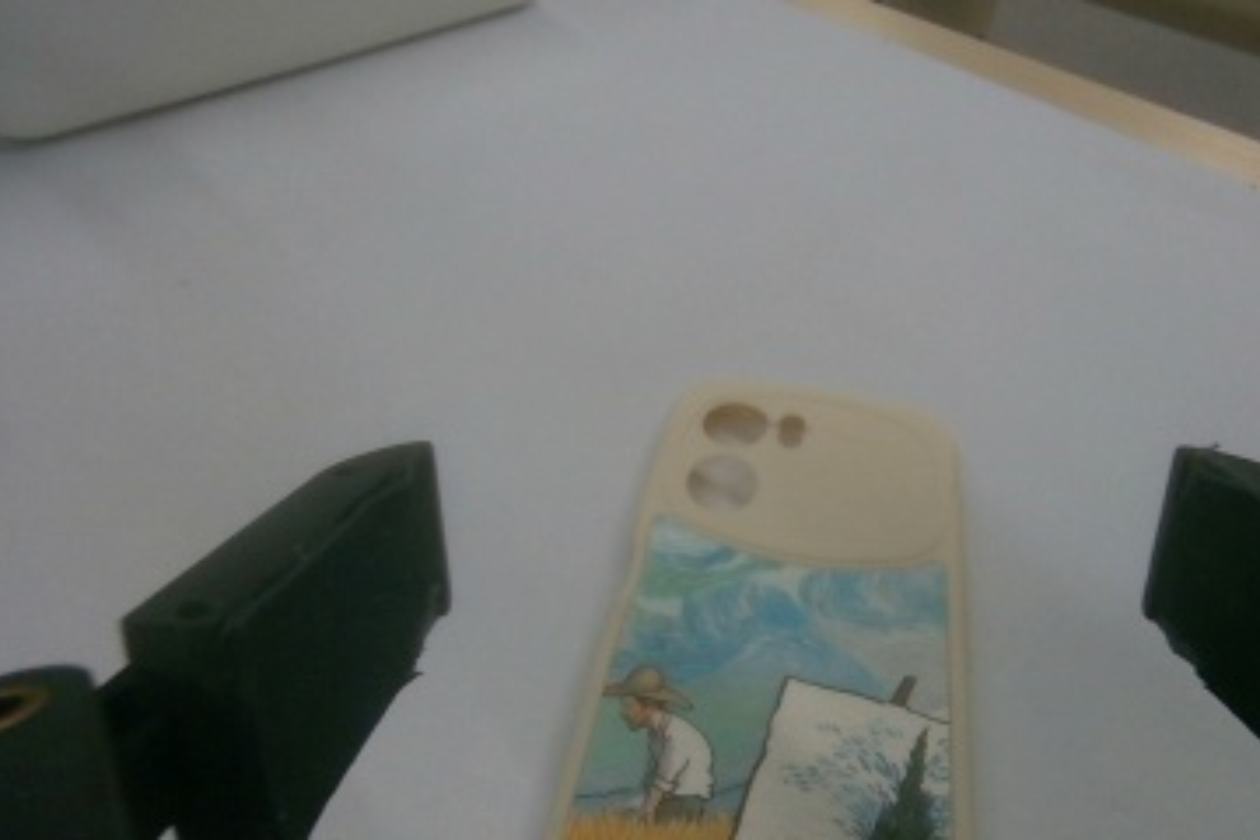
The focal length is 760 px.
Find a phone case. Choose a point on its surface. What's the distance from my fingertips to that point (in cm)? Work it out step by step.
Where the fingertips would meet: at (783, 464), depth ~ 11.2 cm
Phone case: at (806, 579), depth ~ 17.6 cm
Forward = object depth - fingertip depth = 17.6 - 11.2 = 6.4 cm
Right of the fingertips ~ 1.0 cm
Down from the fingertips ~ 3.0 cm
Straight-line distance = sqrt(forward**2 + right**2 + down**2) = sqrt(6.4**2 + 1.0**2 + 3.0**2) = 7.1 cm
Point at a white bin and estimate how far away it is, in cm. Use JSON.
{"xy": [194, 43], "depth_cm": 32.2}
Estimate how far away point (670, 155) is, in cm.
32.9
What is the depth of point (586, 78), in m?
0.373
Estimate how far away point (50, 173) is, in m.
0.298
